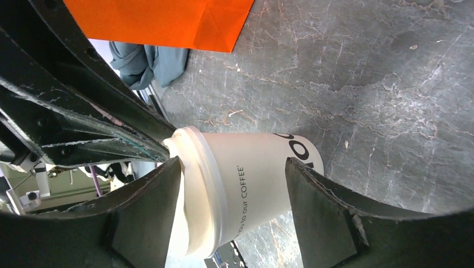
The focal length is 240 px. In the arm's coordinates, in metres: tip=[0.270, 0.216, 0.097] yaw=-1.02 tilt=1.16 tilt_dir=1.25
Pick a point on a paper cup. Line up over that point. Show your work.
Paper cup: pixel (234, 191)
Going straight down, the gripper lands at: (233, 161)
Offset right in the image ≈ 0.007 m
Offset up in the image ≈ -0.015 m
Image right, in the arm's axes = (cos(yaw), sin(yaw)) = (cos(-1.02), sin(-1.02)) = (0.523, -0.852)
Image up, in the arm's axes = (-sin(yaw), cos(yaw)) = (0.852, 0.523)
Move = offset right · image right + offset up · image up = 0.007 · (0.523, -0.852) + (-0.015) · (0.852, 0.523) = (-0.009, -0.014) m
Goal = tip + move = (0.270, 0.216) + (-0.009, -0.014) = (0.261, 0.202) m
Distance to move = √((-0.009)² + (-0.014)²) = 0.017 m
Lined up to begin with (within 0.02 m)? 0.017 < 0.02, so yes
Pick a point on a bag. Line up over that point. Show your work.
Bag: pixel (198, 24)
Going straight down, the gripper lands at: (233, 161)
Offset right in the image ≈ -0.119 m
Offset up in the image ≈ 0.120 m
Image right, in the arm's axes = (cos(yaw), sin(yaw)) = (cos(-1.02), sin(-1.02)) = (0.523, -0.852)
Image up, in the arm's axes = (-sin(yaw), cos(yaw)) = (0.852, 0.523)
Move = offset right · image right + offset up · image up = -0.119 · (0.523, -0.852) + 0.120 · (0.852, 0.523) = (0.040, 0.164) m
Goal = tip + move = (0.270, 0.216) + (0.040, 0.164) = (0.310, 0.380) m
Distance to move = √(0.040² + 0.164²) = 0.169 m
Lined up to begin with (within 0.02 m)? 0.169 ≥ 0.02, so no
